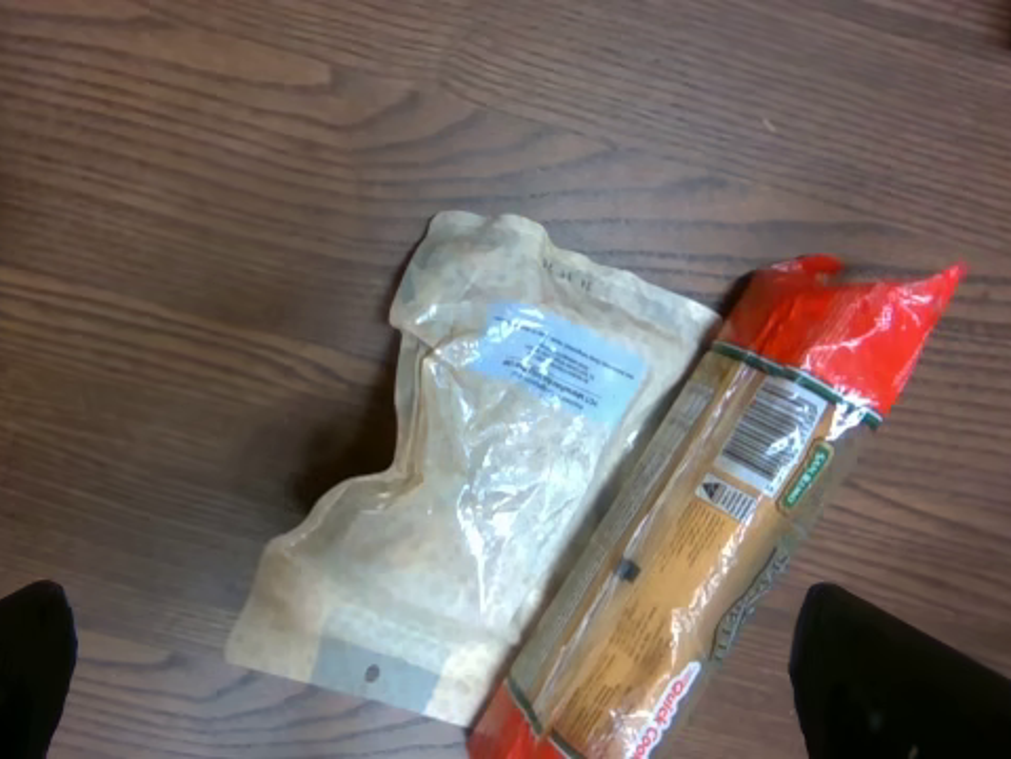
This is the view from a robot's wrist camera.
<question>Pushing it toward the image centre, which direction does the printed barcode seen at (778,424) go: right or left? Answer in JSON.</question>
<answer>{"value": "left"}</answer>
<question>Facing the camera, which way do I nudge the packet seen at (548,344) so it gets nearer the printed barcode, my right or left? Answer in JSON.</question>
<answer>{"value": "left"}</answer>
